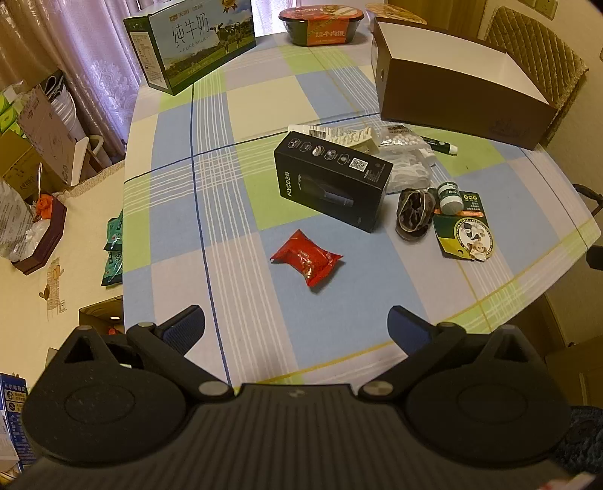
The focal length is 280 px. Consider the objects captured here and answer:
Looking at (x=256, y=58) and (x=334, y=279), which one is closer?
(x=334, y=279)

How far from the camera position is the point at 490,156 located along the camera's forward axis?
15.02 inches

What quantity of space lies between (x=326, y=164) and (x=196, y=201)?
0.622ft

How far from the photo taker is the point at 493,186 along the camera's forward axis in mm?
352

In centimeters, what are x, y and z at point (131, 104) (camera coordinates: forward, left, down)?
(132.1, 97.7, -80.0)

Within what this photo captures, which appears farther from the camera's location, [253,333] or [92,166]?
[92,166]

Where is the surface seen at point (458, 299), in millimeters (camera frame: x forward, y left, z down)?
(276, -183, 68)

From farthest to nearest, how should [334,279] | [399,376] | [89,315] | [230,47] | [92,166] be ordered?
1. [92,166]
2. [230,47]
3. [89,315]
4. [334,279]
5. [399,376]

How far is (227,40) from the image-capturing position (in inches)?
20.31

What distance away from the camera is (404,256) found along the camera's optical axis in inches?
12.14

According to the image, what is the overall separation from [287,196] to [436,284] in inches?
8.28

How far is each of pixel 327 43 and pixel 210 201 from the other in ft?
1.70

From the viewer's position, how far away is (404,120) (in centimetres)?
42.1

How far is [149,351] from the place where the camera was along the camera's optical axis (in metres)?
0.07

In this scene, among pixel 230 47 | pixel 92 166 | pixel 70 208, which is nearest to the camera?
pixel 230 47

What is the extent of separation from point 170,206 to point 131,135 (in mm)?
226

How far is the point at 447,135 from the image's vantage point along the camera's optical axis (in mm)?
408

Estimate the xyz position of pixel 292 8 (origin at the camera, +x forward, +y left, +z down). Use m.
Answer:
(0.534, 0.011, -0.585)

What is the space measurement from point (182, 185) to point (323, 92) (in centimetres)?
30.5

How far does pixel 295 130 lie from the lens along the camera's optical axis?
389mm

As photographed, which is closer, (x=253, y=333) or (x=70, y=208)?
(x=253, y=333)

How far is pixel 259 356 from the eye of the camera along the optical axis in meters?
0.27

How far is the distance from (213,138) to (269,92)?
15.1 cm
